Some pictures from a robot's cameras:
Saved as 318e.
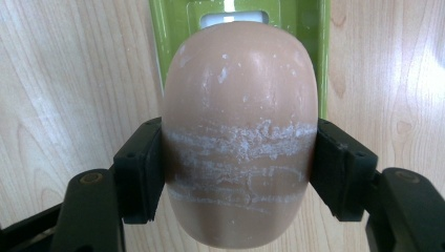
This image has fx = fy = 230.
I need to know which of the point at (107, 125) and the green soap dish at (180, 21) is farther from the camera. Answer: the point at (107, 125)
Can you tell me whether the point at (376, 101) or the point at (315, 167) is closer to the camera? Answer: the point at (315, 167)
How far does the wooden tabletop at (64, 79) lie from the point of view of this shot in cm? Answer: 14.0 cm
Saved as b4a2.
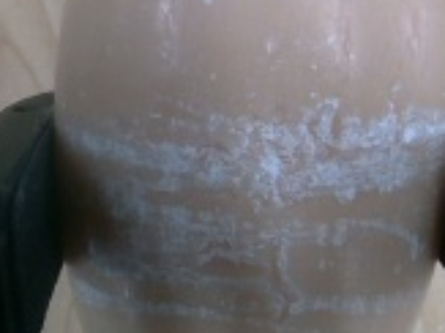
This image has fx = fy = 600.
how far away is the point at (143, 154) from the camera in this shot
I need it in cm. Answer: 6.5 cm
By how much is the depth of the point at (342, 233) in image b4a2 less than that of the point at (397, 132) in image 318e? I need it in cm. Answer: 11.8 cm
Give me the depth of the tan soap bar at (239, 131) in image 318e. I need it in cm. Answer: 6.2 cm
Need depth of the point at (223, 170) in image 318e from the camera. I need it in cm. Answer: 6.6 cm
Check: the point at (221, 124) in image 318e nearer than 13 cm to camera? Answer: yes
